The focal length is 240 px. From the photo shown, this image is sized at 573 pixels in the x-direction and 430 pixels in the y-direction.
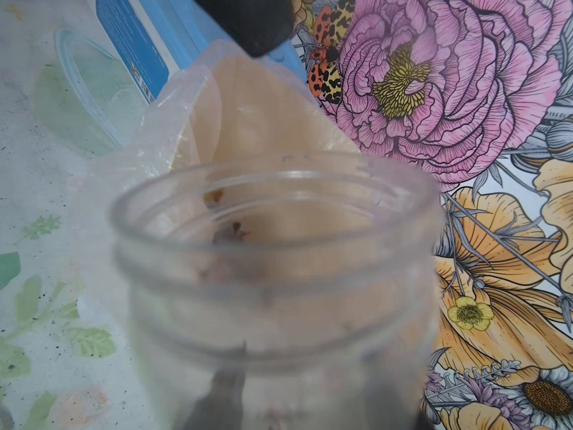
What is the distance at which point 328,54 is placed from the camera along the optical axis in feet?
1.51

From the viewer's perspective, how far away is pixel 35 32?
0.38 m

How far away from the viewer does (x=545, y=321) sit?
0.32 metres

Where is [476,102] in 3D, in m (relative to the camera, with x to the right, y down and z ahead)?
(0.267, -0.146, 0.324)

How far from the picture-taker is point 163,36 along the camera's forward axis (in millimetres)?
307

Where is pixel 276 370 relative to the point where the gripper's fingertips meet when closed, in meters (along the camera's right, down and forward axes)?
(-0.017, 0.093, 0.147)

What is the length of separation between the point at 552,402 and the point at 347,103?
564mm

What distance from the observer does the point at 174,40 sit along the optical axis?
0.978ft

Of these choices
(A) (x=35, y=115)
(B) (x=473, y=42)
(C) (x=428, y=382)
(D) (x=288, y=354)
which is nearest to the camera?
(D) (x=288, y=354)

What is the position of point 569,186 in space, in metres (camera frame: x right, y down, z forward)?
(0.356, -0.034, 0.278)

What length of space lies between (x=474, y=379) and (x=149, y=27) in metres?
0.73

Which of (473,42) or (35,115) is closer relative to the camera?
(473,42)

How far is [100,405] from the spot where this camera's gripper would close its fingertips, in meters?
0.32

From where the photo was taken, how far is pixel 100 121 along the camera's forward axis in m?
0.39

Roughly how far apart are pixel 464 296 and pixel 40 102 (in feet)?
2.27

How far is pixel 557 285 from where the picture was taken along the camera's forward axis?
11.94 inches

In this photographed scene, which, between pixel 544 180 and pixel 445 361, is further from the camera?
pixel 445 361

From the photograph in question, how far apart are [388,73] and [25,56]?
526 mm

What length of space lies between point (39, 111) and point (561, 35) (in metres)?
0.65

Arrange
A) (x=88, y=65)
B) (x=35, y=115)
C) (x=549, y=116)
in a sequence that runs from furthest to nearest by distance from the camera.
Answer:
(x=88, y=65) → (x=35, y=115) → (x=549, y=116)

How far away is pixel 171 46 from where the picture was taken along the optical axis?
11.89 inches

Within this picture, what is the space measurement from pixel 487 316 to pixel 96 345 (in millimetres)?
564

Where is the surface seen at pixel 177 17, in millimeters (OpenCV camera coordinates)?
(-129, -220, 307)

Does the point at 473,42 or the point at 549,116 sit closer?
the point at 549,116

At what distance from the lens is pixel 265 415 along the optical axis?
0.206 ft

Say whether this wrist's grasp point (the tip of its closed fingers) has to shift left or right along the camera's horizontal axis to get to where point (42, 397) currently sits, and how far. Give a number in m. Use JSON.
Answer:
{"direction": "left", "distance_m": 0.260}

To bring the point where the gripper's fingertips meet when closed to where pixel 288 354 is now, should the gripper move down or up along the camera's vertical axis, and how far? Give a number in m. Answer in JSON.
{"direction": "down", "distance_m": 0.086}
